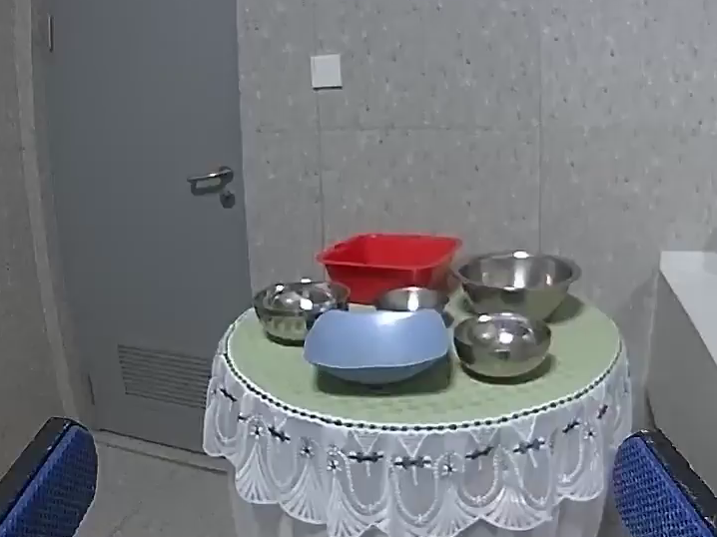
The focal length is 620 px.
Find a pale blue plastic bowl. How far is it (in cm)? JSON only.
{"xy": [376, 345], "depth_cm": 73.9}
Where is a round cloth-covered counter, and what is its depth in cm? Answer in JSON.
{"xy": [421, 383], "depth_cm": 73.3}
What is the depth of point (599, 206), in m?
1.48
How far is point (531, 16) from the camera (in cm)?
141.7
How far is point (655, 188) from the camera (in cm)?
142.3
